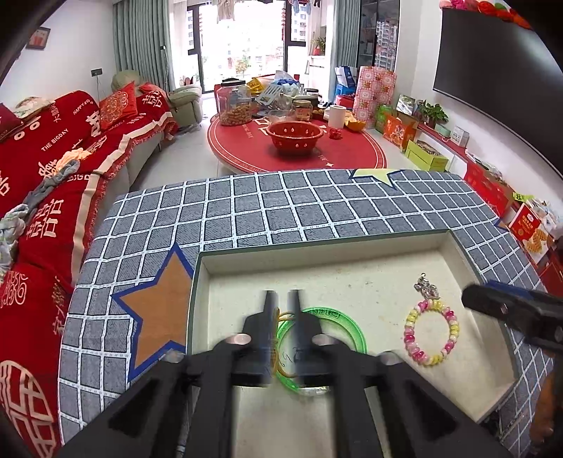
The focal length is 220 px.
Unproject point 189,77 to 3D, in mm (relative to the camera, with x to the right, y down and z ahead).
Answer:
(-1771, -3048, 2914)

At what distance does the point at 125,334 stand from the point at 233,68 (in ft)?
15.235

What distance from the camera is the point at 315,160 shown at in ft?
2.047

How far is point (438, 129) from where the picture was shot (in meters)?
1.522

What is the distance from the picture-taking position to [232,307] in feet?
0.612

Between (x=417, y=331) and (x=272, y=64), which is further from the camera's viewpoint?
(x=272, y=64)

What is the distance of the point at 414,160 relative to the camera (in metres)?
1.600

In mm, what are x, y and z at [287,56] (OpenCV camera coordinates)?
(64, -3697, 3192)

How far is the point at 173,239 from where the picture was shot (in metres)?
0.243

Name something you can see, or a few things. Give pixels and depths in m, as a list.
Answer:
- tray [454,245]: 0.205 m

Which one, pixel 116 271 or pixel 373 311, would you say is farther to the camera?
pixel 116 271

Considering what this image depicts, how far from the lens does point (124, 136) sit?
939 mm

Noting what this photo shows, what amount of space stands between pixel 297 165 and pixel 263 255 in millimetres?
468

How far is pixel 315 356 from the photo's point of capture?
2.92 inches

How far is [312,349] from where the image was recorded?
75mm

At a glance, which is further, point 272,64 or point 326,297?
point 272,64

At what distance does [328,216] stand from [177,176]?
145.6cm

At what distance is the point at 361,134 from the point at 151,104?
167.7 cm
